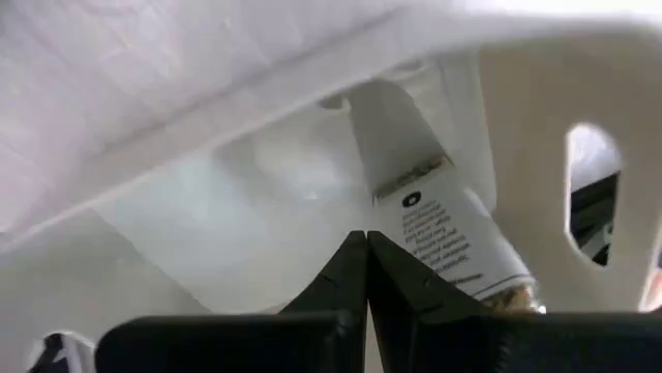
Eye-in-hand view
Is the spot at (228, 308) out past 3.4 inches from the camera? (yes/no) Yes
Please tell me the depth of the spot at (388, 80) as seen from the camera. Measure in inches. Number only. 5.5
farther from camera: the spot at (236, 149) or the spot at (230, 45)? spot at (236, 149)
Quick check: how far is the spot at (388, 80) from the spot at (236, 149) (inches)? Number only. 2.9
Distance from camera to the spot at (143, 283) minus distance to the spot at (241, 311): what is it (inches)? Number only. -1.6
